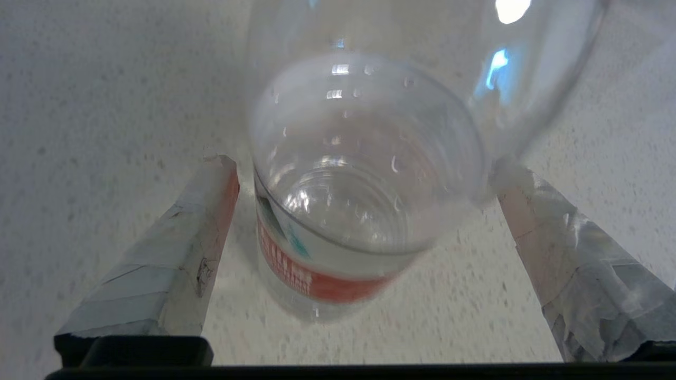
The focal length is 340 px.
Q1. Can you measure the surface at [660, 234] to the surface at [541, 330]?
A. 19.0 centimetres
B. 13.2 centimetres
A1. B

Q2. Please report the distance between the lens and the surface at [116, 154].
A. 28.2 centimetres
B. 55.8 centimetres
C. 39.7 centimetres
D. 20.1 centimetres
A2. D

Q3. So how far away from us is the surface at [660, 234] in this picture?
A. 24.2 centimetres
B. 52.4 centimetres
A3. A

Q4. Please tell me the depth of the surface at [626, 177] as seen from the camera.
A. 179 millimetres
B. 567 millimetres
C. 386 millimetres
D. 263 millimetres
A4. D

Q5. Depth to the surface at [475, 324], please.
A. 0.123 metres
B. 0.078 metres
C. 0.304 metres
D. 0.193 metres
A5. D

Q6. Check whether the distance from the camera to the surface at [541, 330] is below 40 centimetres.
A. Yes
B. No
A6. A

